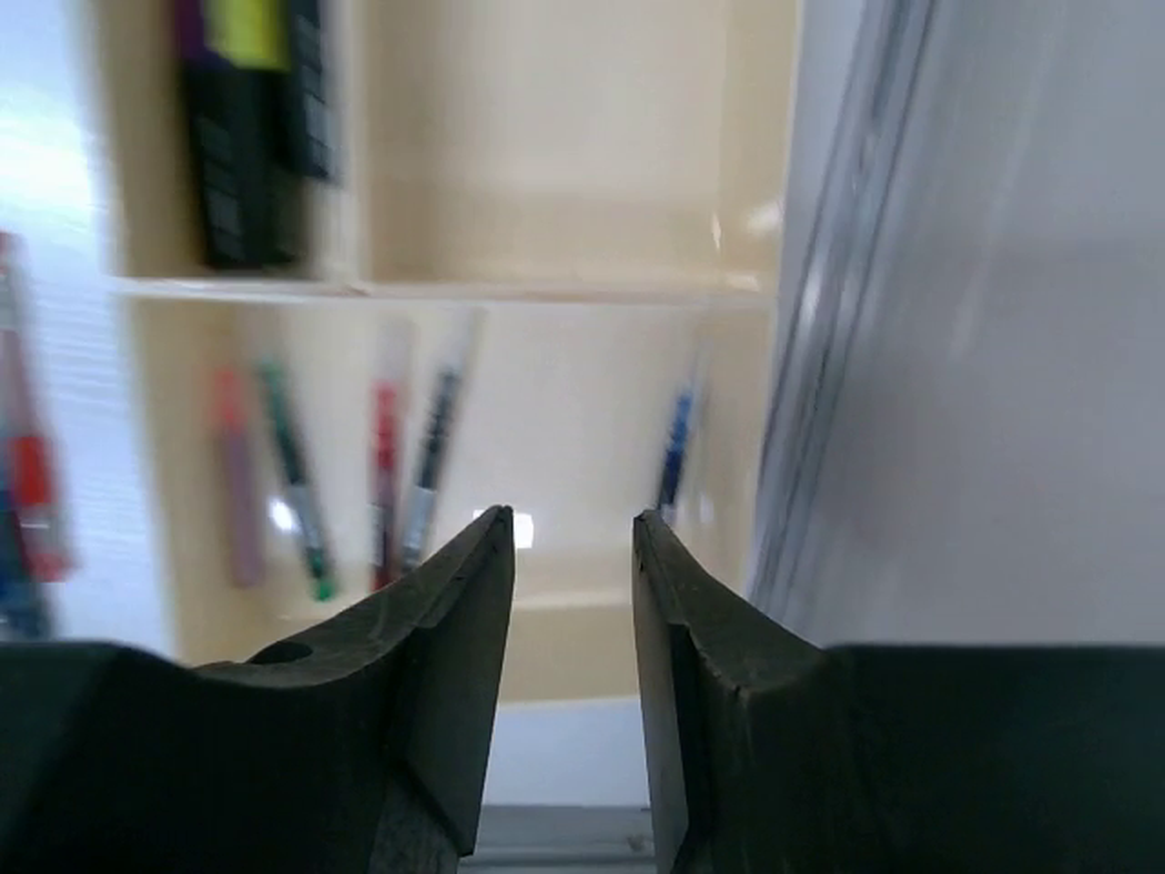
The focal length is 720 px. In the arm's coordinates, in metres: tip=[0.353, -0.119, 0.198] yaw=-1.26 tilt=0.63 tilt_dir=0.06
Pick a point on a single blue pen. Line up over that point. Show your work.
Single blue pen: at (678, 447)
Spot straight below the gripper: (518, 371)
Error right in the picture: about 0.074 m
Error up in the picture: about -0.037 m
Picture right, in the arm's axes = (cos(yaw), sin(yaw)) = (cos(-1.26), sin(-1.26)) = (0.306, -0.952)
Picture up, in the arm's axes = (-sin(yaw), cos(yaw)) = (0.952, 0.306)
Move = error right * picture right + error up * picture up = 0.074 * (0.306, -0.952) + (-0.037) * (0.952, 0.306) = (-0.013, -0.082) m
Target = tip + move = (0.353, -0.119) + (-0.013, -0.082) = (0.340, -0.201) m
Distance to move = sqrt((-0.013)^2 + (-0.082)^2) = 0.083 m
Lined up already (within 0.02 m)? 0.083 >= 0.02, so no
